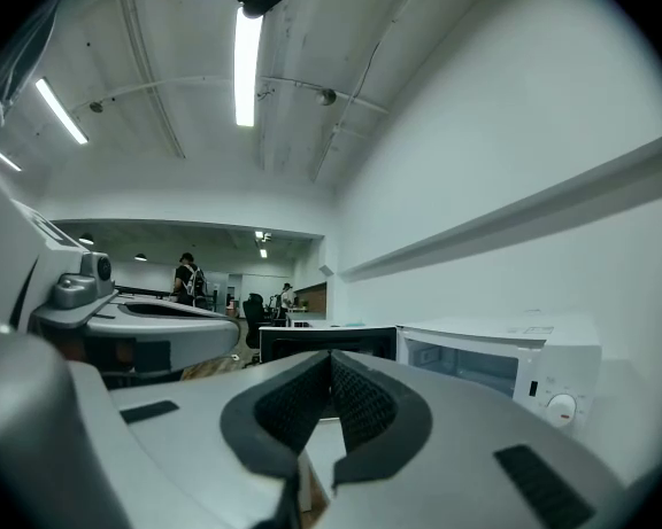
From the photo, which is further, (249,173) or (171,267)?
(171,267)

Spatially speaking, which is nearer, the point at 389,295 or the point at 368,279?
the point at 389,295

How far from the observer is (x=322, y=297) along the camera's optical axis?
354.7cm

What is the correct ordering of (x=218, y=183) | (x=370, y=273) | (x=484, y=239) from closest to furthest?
(x=484, y=239), (x=370, y=273), (x=218, y=183)

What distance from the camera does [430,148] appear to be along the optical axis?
999 mm

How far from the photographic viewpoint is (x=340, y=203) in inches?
102.77

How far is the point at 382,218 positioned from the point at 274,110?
1.72m

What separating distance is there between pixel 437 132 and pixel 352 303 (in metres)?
2.05

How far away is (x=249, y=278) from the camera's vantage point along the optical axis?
4.20 m

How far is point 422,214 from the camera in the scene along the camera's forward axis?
3.614 feet

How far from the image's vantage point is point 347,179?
95.05 inches

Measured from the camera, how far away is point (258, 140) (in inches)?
83.45

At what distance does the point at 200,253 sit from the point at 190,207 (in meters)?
2.27

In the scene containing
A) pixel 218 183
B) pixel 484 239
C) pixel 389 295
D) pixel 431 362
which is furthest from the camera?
pixel 218 183

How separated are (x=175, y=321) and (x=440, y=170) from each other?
133.4 cm

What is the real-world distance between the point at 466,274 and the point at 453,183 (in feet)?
1.81

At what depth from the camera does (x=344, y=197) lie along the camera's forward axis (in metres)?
2.49

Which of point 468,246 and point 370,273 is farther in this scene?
point 370,273

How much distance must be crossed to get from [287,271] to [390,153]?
3.84 meters

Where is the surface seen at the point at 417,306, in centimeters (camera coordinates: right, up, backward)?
(67.4, -32.8, -124.8)

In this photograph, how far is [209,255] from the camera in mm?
3953

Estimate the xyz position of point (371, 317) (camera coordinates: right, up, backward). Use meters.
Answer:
(0.449, -0.581, -1.837)

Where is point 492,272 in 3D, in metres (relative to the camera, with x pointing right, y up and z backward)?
(0.870, -0.038, -0.740)
